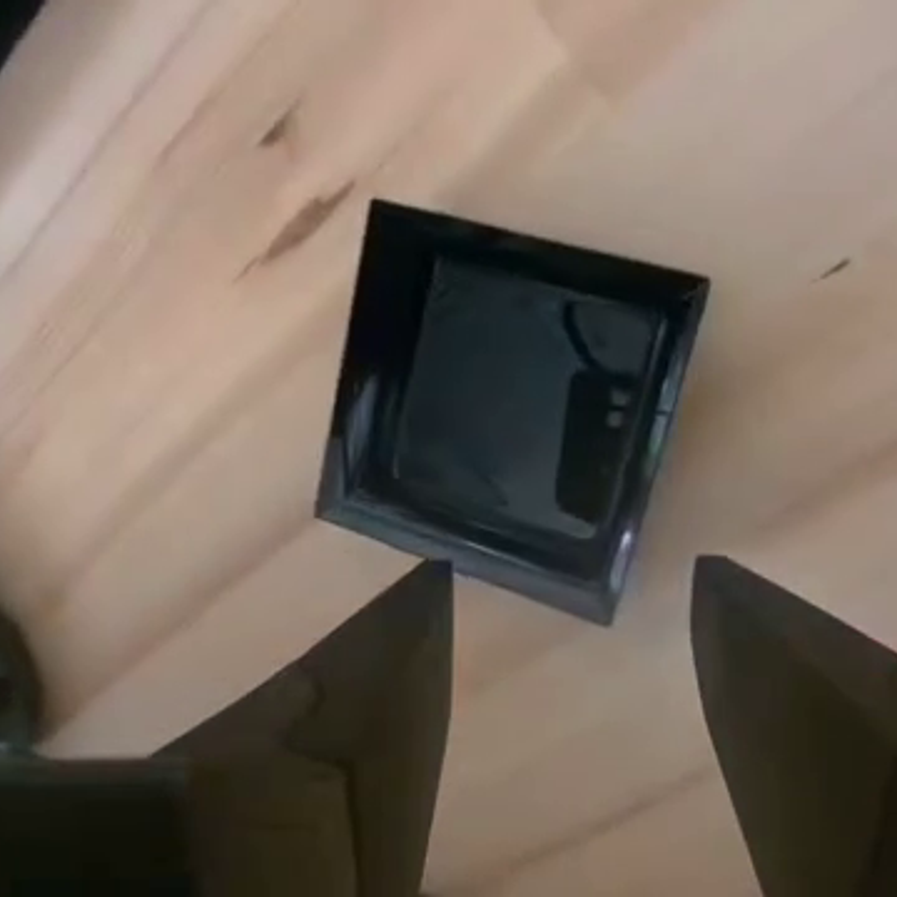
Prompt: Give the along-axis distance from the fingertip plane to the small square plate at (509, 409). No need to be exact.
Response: 5 centimetres

